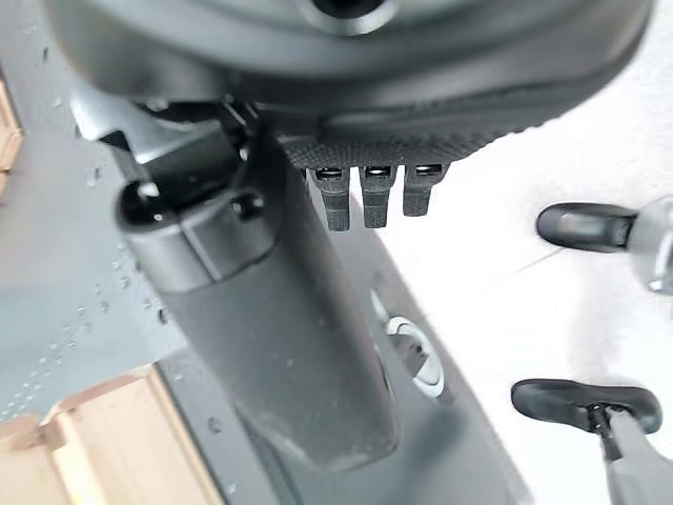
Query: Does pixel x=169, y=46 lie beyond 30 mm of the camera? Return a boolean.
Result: true
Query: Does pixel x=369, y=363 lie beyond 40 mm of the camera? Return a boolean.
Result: true
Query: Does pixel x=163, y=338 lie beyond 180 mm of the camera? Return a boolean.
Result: true
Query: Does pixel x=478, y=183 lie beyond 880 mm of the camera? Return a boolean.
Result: false
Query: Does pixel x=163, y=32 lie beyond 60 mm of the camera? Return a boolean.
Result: false
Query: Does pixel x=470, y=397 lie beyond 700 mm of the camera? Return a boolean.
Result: false
